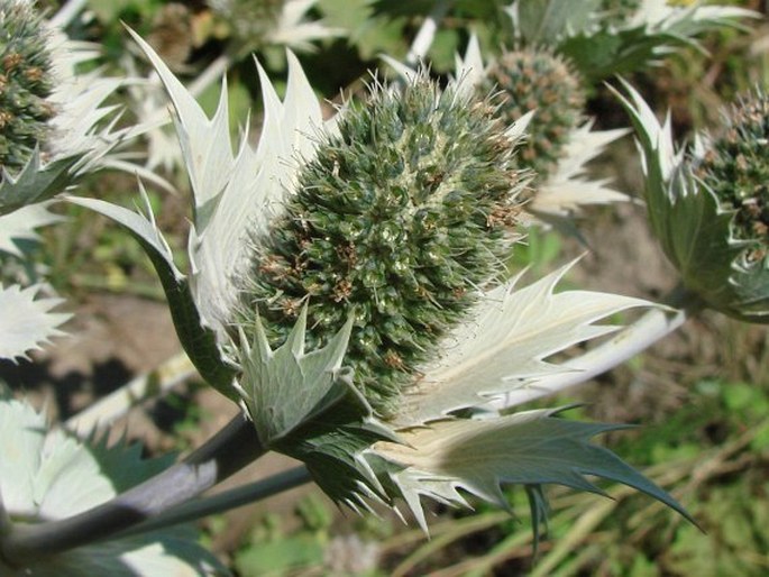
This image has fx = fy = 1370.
**Question:** How long do you think the flower head located at (376,293) is? Measure in cm. Just the number.
**Answer:** 9.2

**Question:** Find the real distance, not the image one, between the flower stem located at (611,349) and the flower head located at (376,293). Measure in cm. Just the number.
**Answer:** 5.8

**Question:** Of the flower head located at (376,293) and the flower stem located at (611,349), which sits deeper in the scene?
**Answer:** flower stem

